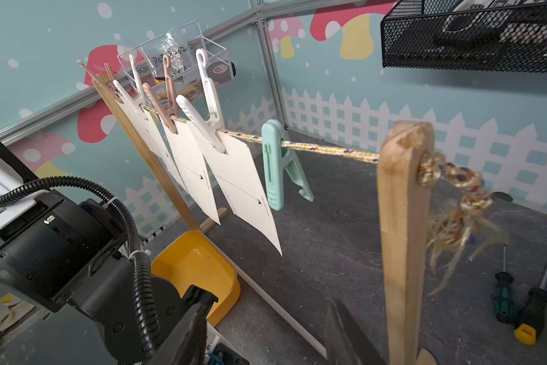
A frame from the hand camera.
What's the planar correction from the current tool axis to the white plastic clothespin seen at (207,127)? 0.049 meters left; 0.040 meters up
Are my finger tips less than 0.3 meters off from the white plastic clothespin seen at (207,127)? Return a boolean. True
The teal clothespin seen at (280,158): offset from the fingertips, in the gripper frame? 0.010 meters right; 0.035 meters up; 0.084 meters forward
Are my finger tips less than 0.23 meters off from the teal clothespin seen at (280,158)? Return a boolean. True
